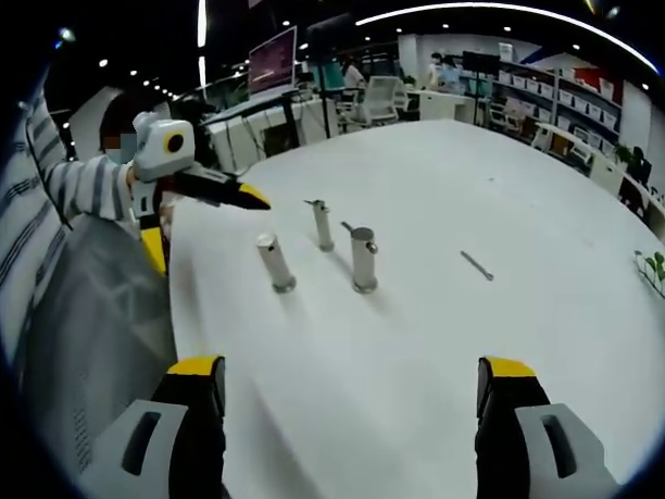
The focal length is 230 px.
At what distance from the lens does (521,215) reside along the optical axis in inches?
11.13

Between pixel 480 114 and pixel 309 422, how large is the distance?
4332 millimetres

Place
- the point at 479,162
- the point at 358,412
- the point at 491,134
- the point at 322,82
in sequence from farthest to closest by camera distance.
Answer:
the point at 322,82, the point at 491,134, the point at 479,162, the point at 358,412

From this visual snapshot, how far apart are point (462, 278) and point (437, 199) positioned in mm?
166

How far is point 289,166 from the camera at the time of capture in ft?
1.695

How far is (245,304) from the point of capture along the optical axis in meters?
0.229

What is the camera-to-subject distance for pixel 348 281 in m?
0.236

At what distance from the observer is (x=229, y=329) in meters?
0.206

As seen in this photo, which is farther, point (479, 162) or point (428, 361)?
point (479, 162)

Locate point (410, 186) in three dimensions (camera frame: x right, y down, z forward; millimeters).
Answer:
(133, -110, 374)

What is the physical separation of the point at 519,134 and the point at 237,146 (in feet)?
15.296

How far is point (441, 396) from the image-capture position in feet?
0.442

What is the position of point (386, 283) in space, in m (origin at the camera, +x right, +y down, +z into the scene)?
(0.054, 0.034, 0.227)

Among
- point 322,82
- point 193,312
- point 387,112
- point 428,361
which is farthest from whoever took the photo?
point 387,112

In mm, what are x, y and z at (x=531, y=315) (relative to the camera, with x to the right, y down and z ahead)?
(202, 66, 162)

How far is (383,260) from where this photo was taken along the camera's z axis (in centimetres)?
25.1

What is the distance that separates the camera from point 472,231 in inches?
10.58

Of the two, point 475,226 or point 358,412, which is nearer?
point 358,412

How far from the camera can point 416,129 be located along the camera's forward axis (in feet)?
2.274

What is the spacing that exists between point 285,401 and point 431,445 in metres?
0.117

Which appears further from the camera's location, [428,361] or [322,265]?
[322,265]

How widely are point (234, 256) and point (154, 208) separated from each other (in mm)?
133

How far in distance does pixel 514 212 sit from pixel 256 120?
2082mm
